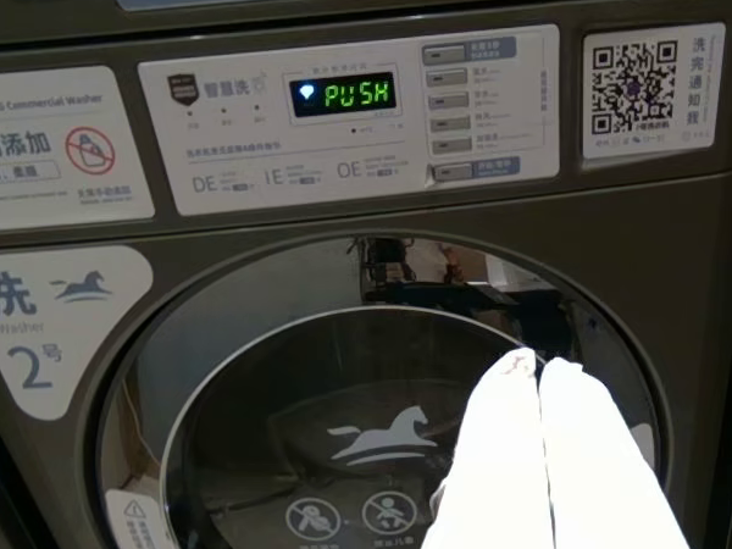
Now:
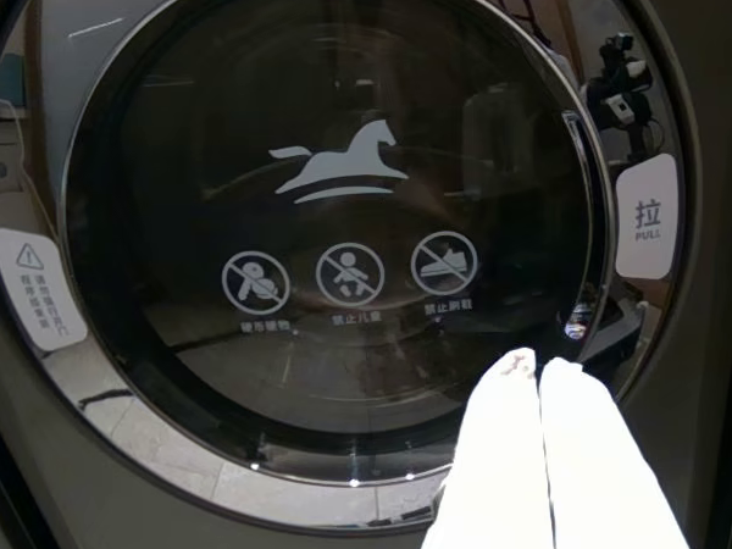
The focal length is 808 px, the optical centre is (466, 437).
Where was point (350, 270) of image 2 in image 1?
[390, 509]
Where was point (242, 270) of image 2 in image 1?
[302, 510]
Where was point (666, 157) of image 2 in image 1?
[646, 426]
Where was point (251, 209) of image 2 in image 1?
[311, 469]
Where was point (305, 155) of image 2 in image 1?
[356, 432]
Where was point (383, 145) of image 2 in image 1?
[418, 424]
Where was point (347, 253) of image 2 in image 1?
[387, 498]
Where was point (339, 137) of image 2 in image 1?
[383, 419]
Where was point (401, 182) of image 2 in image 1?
[432, 449]
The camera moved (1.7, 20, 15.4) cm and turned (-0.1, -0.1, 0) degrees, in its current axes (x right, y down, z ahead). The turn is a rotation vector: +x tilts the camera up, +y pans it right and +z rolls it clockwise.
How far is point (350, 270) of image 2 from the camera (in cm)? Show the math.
Match in image 1: (390, 509)
Lens distortion: small
Without the rotation = (390, 509) rotated by (0.1, 0.1, 0) degrees = (391, 508)
Shift in y = 508 - 270 = 238 px
Pixels from centre = 508 - 437 = 71 px
Depth = (focal length · move down - pixels from centre · move ahead) / shift = (808 · 20 - 71 · 15.4) / 238 = (16160 - 1093.4) / 238 = 15066.6 / 238 = 63.3 cm
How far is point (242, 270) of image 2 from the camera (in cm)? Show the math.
Match in image 1: (302, 510)
Lens distortion: small
Without the rotation = (302, 510) rotated by (0.1, 0.1, 0) degrees = (303, 509)
Shift in y = 509 - 270 = 239 px
Pixels from centre = 509 - 437 = 72 px
Depth = (focal length · move down - pixels from centre · move ahead) / shift = (808 · 20 - 72 · 15.4) / 239 = (16160 - 1108.8) / 239 = 15051.2 / 239 = 63.0 cm
